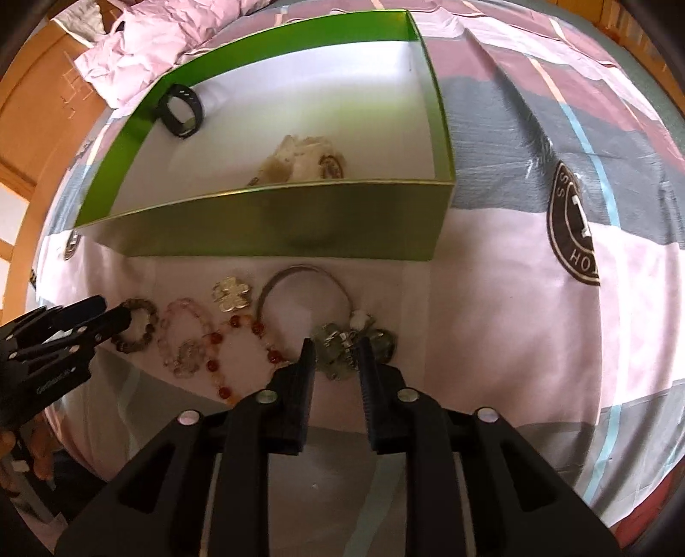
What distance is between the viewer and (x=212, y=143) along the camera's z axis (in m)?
0.214

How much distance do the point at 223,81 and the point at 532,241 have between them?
1.061 feet

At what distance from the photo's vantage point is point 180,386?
15.1 cm

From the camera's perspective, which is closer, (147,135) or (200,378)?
(200,378)

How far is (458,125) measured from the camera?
163 mm

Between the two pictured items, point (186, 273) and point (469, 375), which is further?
point (186, 273)

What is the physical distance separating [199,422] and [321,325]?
0.294ft

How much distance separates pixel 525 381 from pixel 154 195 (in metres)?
0.342

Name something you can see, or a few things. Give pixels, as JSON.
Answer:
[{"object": "silver bangle", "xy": [300, 274]}]

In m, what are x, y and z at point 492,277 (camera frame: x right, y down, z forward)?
(0.087, -0.001, 0.131)

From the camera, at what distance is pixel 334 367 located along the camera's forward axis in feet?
0.441

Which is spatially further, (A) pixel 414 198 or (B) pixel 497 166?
(B) pixel 497 166

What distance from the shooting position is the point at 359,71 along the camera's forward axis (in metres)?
0.198

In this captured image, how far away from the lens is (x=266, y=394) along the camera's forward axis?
0.253 feet

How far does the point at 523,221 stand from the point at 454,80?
0.518 ft

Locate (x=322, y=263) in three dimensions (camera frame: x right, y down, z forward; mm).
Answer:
(-9, -10, 154)

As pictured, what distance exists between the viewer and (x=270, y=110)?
20.9 centimetres

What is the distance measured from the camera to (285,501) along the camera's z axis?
11.7 centimetres
